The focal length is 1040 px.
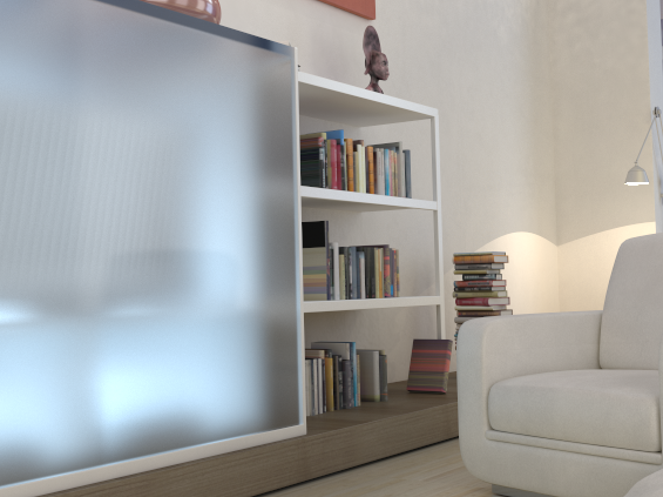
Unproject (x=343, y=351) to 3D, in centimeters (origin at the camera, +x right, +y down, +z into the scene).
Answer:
(5, 45, 454)

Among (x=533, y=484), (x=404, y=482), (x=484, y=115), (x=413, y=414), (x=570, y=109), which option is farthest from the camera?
(x=570, y=109)

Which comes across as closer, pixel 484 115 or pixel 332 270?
pixel 332 270

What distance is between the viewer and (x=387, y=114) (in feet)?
16.7

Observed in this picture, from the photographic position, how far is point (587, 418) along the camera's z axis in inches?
123

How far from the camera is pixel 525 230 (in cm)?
732

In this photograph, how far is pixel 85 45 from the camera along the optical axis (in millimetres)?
2873

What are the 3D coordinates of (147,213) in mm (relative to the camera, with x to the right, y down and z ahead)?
(-548, -105, 3065)

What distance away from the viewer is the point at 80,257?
2.83 m

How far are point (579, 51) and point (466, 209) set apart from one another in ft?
6.48

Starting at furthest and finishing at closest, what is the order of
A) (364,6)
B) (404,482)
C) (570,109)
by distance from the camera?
(570,109) → (364,6) → (404,482)

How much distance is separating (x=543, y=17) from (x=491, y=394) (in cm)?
499

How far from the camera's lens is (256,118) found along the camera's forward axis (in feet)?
11.6

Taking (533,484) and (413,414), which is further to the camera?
(413,414)

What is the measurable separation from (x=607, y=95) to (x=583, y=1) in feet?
2.39

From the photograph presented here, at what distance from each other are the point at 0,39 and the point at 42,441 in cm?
105

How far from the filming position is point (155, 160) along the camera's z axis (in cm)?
310

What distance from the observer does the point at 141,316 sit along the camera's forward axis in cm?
303

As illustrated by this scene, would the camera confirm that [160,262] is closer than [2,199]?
No

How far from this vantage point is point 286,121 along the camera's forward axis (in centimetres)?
371

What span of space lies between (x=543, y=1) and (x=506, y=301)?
294 centimetres

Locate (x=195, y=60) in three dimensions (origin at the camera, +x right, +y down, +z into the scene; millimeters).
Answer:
(-433, -598, 3283)

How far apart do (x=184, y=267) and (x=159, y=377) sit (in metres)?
0.35
